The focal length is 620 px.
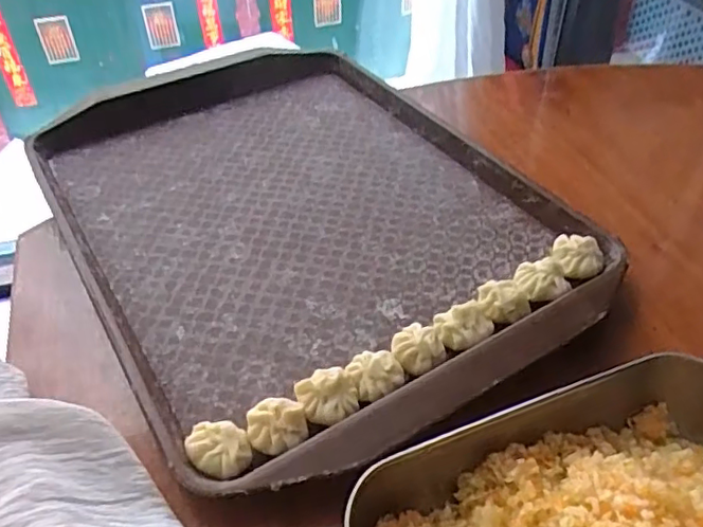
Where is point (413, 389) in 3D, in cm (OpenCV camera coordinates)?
(3.1, 6.3, 30.6)

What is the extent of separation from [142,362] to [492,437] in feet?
0.63

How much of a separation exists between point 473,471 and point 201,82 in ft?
1.49

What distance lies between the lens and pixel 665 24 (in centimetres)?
108.9

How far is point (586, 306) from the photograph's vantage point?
0.34 m

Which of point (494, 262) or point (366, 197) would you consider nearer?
point (494, 262)

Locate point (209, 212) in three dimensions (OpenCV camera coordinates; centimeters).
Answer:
(-10.5, -3.8, 45.6)

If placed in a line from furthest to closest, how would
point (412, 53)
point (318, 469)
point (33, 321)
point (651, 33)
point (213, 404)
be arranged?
point (412, 53), point (651, 33), point (33, 321), point (213, 404), point (318, 469)

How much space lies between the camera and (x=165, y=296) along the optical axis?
1.292ft

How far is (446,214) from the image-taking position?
0.45 meters

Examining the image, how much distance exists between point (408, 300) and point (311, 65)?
32.5 cm

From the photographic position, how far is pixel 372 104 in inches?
22.47

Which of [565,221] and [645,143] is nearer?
[565,221]

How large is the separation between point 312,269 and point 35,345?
0.17 meters

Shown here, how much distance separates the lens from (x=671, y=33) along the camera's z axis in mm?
1085

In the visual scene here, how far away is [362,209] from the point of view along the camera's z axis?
1.503 feet

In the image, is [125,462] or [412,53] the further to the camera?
[412,53]

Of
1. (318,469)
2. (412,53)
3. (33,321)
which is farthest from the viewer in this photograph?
(412,53)

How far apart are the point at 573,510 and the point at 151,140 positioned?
1.458 feet

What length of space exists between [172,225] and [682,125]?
42.1 cm

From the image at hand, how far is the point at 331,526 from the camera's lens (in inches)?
10.91

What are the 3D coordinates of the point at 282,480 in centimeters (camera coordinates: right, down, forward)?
(-3.1, 9.8, 27.7)

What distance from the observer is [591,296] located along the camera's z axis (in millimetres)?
351
